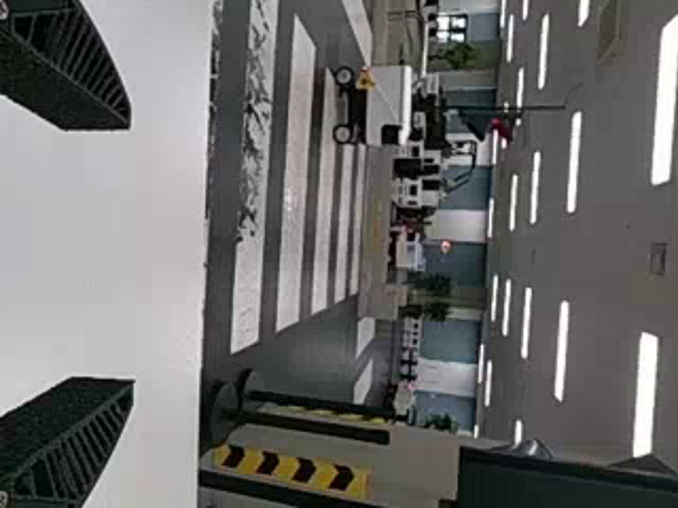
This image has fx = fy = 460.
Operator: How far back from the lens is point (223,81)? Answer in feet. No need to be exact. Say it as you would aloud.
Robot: seven feet
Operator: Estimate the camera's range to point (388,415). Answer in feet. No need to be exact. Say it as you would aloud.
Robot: eight feet
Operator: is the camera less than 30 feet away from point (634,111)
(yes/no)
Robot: yes
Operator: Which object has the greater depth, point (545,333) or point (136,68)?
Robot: point (545,333)
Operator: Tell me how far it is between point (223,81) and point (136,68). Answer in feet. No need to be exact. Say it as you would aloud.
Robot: six feet
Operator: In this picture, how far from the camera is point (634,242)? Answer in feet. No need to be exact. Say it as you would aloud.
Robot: fourteen feet
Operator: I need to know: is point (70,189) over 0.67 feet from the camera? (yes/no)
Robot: yes
